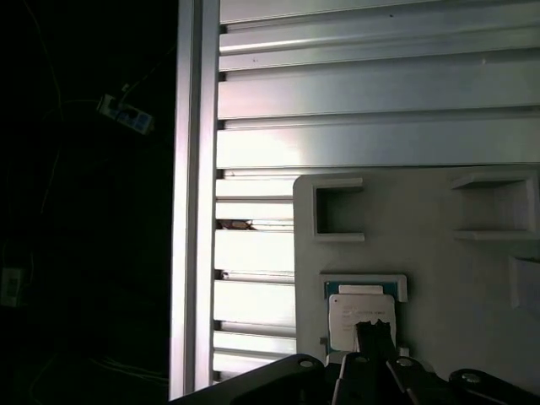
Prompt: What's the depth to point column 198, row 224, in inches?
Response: 10.4

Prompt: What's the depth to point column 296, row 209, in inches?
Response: 9.5

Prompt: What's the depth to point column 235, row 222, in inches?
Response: 10.4

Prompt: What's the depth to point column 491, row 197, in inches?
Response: 8.1

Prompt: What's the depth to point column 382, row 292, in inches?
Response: 8.4

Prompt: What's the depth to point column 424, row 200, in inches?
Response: 8.6

